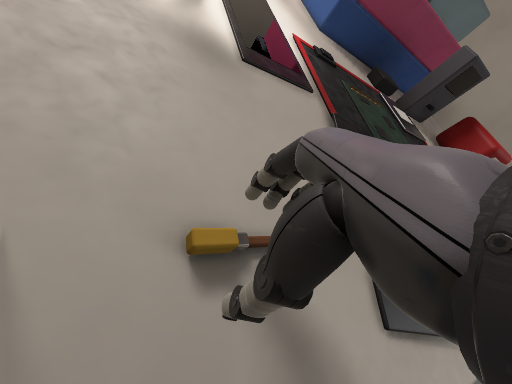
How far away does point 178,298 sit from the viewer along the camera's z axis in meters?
0.179

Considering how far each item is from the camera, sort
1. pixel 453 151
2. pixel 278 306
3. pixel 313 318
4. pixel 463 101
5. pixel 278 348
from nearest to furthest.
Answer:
pixel 453 151
pixel 278 306
pixel 278 348
pixel 313 318
pixel 463 101

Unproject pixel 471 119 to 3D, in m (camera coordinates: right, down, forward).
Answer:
(1.091, -0.367, 1.093)

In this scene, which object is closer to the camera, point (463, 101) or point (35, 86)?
point (35, 86)

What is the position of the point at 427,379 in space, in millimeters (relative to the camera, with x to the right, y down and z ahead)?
(221, 242, 278)

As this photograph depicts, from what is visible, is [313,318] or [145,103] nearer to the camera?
[313,318]

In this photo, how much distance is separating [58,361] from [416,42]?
1.728 meters

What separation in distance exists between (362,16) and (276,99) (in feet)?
3.222

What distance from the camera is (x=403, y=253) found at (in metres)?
0.048

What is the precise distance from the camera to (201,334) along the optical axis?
17.5cm

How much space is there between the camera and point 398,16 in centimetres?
105.8

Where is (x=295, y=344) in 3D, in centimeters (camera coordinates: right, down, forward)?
(3.9, 14.9, 21.1)

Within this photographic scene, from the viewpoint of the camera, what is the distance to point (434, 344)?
32.0cm

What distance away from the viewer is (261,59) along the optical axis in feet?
1.627

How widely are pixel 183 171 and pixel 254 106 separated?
0.215 m

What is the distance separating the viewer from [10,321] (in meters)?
0.128

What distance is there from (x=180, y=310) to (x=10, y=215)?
13.8 centimetres

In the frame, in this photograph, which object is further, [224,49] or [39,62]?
[224,49]

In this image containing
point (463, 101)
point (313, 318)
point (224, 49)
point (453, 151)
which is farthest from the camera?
point (463, 101)

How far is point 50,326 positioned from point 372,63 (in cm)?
161.0

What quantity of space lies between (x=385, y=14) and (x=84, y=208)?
1443 millimetres

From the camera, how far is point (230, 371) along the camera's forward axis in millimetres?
172

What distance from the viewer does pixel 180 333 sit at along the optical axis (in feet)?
0.550
